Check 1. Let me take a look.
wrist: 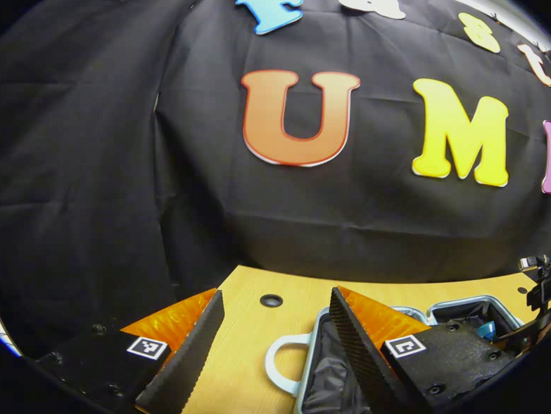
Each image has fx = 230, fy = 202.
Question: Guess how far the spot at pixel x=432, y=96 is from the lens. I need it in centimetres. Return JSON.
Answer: {"answer_cm": 38.7}

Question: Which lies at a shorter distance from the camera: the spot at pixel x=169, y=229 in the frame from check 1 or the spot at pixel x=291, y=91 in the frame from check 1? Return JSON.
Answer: {"answer": "spot at pixel x=291, y=91 in the frame from check 1"}

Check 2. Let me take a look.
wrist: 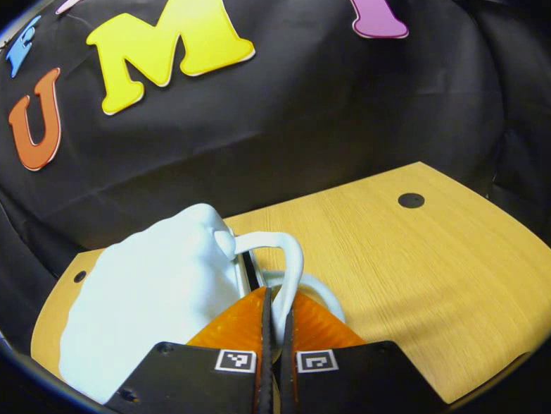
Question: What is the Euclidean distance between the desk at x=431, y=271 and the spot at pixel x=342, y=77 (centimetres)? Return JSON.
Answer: {"answer_cm": 40.2}

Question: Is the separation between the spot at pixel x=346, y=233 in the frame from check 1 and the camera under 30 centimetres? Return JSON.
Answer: {"answer": false}

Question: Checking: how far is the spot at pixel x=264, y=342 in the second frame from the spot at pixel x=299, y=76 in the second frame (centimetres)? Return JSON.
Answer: {"answer_cm": 42.6}

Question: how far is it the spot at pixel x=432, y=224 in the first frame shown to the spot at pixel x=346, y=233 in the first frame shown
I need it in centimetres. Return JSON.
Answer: {"answer_cm": 22.5}

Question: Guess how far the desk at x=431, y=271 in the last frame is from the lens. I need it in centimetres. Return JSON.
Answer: {"answer_cm": 23.3}

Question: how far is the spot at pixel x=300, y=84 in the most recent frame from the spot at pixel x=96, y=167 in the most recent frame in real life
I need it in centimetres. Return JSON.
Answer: {"answer_cm": 48.7}

